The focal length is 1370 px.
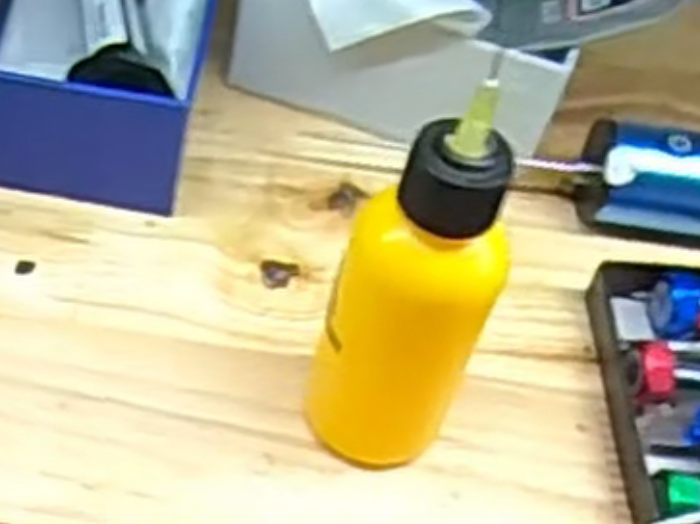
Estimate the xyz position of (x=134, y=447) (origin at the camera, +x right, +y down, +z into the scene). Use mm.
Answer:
(-53, 46, 333)

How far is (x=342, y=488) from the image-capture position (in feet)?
1.097

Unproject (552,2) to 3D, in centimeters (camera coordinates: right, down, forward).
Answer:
(5.8, -7.6, 42.3)

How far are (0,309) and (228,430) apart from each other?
7.0 cm

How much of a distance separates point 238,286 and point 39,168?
68 millimetres

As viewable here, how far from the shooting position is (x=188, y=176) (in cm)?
40.3

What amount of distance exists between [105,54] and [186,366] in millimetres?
99

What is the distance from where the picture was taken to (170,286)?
1.216 ft

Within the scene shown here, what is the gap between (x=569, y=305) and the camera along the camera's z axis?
0.395 meters

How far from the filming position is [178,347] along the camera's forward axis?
0.357m

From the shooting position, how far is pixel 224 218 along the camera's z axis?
1.280 ft

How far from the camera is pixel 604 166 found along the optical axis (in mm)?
403

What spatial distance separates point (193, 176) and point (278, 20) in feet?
0.169

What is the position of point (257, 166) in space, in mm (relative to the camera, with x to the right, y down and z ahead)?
(-28, -28, 407)

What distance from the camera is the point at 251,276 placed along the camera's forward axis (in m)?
0.379

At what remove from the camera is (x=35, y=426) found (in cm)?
33.2

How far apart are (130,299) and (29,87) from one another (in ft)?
0.220
